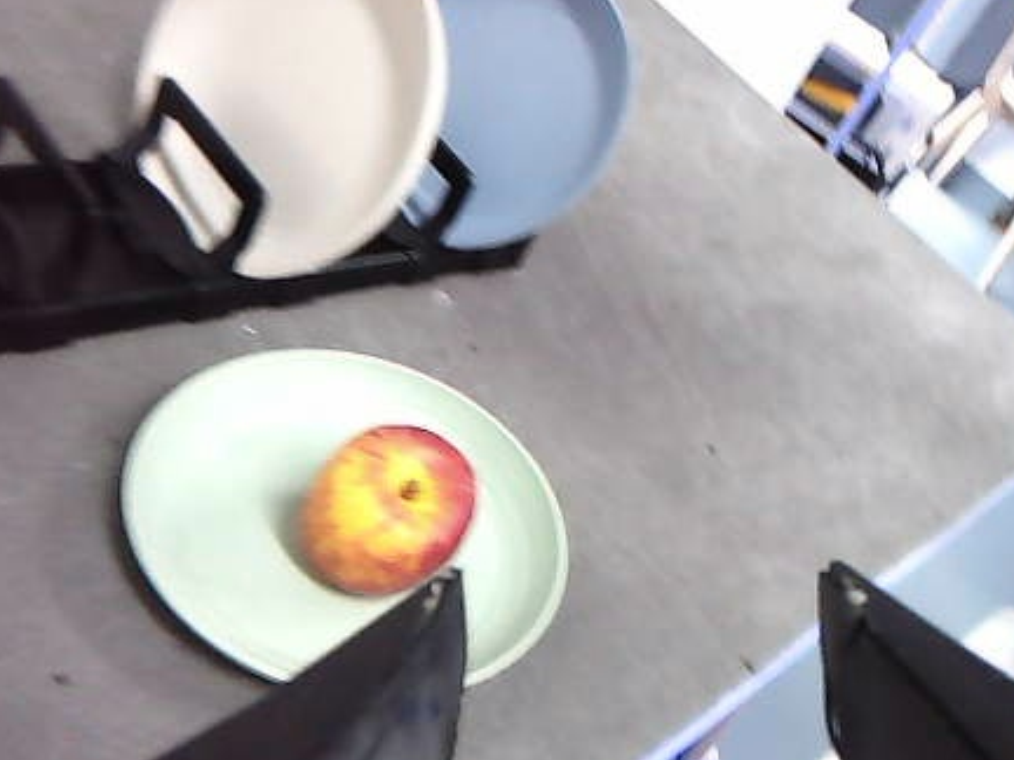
- how far and which way, in camera directions (left/right, up/down, forward/back), is the rack located at column 41, row 254 from the plate located at column 301, row 31? No need to be exact.
- 0.11 metres left, then 0.13 metres down, then 0.06 metres back.
- in the image, relative to the apple, is the rack located at column 41, row 254 left or right?
- Left.
- Is the width of the apple shorter than 0.029 metres? (Y/N)
- N.
- For the plate located at column 301, row 31 to reach the apple, which vertical direction in the image does it need to move?
- Down.
